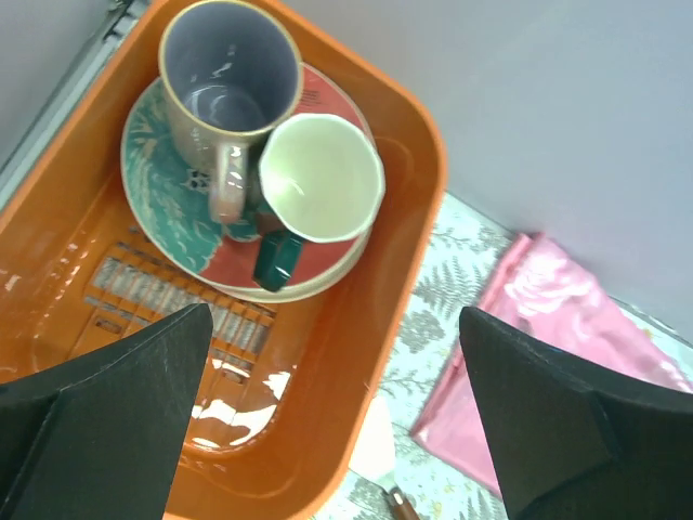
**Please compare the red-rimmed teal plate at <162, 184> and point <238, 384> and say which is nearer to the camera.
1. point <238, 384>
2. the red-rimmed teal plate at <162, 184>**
2.

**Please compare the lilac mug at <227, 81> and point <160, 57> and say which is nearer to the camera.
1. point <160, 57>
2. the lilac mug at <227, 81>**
1.

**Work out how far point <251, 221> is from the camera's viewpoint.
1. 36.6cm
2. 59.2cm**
1.

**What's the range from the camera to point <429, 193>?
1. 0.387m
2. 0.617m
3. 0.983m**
1.

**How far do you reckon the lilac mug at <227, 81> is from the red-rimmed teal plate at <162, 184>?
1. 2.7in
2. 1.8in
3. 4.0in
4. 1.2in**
3.

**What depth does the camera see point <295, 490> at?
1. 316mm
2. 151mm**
1.

